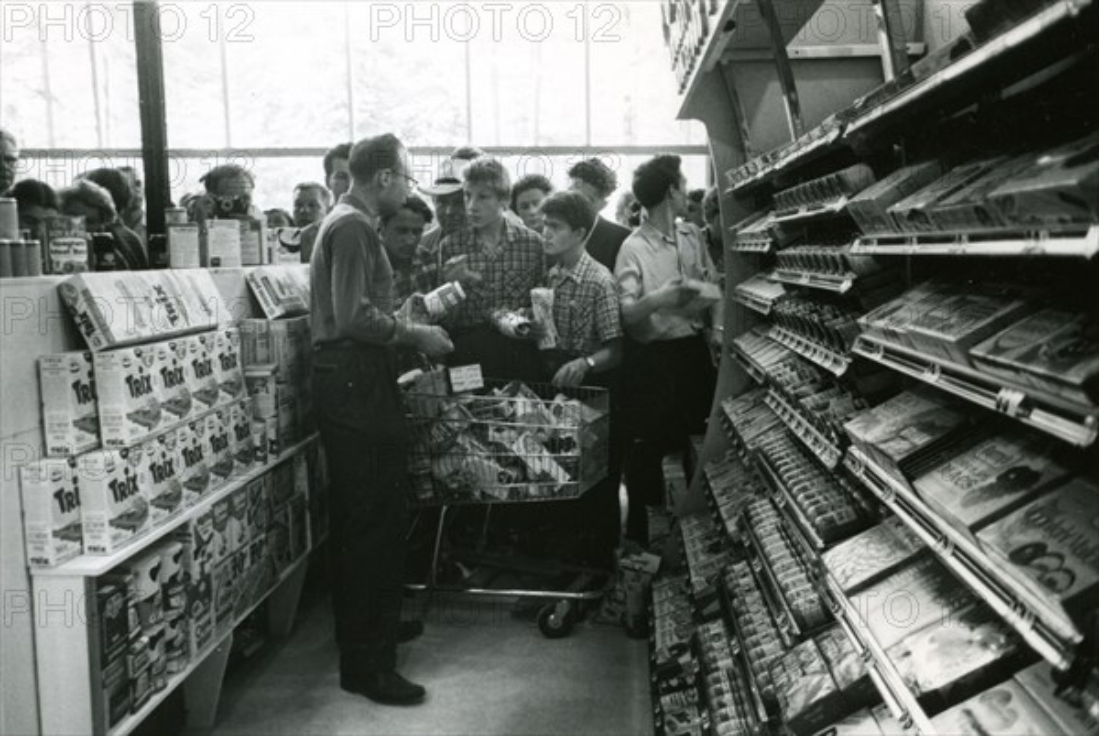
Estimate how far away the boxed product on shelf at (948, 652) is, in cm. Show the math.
Edges: (904, 683), (1010, 630)
Physical span: about 20.2 cm
Apparent span = sqrt((1010 - 904)^2 + (683 - 630)^2) = 119 px
Focal length: about 980 px
Depth = focal length * physical span / apparent span = 980 * 20.2 / 119 = 166.4 cm
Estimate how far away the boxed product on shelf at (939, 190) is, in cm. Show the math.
Edges: (894, 224), (1003, 157)
Physical span: about 23.1 cm
Apparent span = sqrt((1003 - 894)^2 + (224 - 157)^2) = 128 px
Depth = focal length * physical span / apparent span = 980 * 23.1 / 128 = 176.9 cm
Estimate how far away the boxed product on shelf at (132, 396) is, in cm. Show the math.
Edges: (126, 347), (126, 445)
Physical span: about 28.3 cm
Apparent span = 445 - 347 = 98 px
Depth = focal length * physical span / apparent span = 980 * 28.3 / 98 = 283.0 cm
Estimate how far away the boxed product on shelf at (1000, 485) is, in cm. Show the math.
Edges: (934, 511), (1041, 449)
Physical span: about 20.4 cm
Apparent span = sqrt((1041 - 934)^2 + (511 - 449)^2) = 124 px
Depth = focal length * physical span / apparent span = 980 * 20.4 / 124 = 161.2 cm
